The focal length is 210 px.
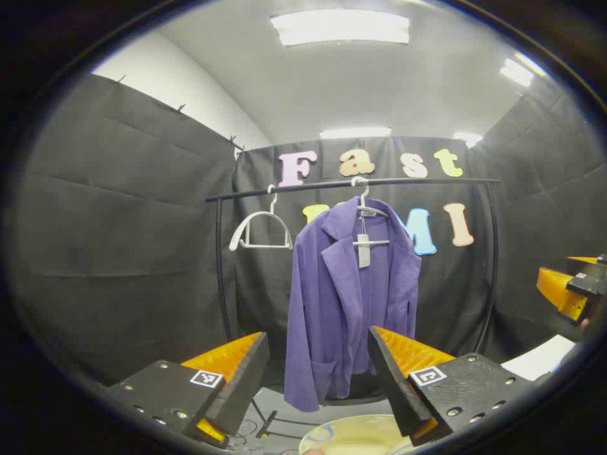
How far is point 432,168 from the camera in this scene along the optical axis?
43.39 inches

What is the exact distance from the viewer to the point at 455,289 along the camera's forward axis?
0.851m

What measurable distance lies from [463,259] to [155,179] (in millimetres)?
1806

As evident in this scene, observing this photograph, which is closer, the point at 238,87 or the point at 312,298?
the point at 312,298

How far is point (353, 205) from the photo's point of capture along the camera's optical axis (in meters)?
0.480

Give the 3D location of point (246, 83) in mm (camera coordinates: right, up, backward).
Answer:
(-785, 2156, -1936)

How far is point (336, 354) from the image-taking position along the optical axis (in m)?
0.413

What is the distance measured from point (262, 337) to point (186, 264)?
3.546ft

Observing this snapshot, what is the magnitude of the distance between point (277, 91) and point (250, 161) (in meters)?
1.569

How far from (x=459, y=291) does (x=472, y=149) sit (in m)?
1.200

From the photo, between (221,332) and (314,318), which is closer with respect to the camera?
(314,318)

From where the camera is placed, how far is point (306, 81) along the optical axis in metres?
1.910

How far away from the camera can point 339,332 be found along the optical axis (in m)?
0.422

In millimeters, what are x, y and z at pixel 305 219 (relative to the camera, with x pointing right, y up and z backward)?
(10, 56, -1261)

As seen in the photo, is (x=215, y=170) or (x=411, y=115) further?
(x=411, y=115)

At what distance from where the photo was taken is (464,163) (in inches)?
40.10

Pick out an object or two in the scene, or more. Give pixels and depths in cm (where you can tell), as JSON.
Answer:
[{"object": "paper tag", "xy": [363, 250], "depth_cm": 52.0}, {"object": "purple jacket", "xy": [343, 297], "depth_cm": 39.2}, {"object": "black rail", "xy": [348, 184], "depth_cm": 55.0}, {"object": "white hanger", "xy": [366, 208]}, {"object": "laundry hamper", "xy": [352, 436]}]

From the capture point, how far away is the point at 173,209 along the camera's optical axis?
0.974m
